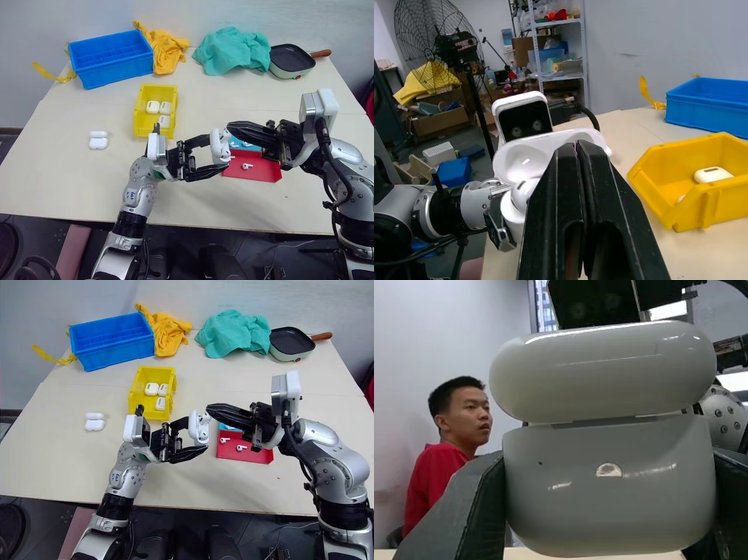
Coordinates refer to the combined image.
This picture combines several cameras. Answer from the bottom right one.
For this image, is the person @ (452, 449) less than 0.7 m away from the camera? No
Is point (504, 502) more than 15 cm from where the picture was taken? No
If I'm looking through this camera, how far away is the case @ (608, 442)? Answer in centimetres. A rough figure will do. 9 cm
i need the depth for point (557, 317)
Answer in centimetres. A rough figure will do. 21 cm
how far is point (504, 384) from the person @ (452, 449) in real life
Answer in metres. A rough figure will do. 1.03 m
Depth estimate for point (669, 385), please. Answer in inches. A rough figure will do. 3 in
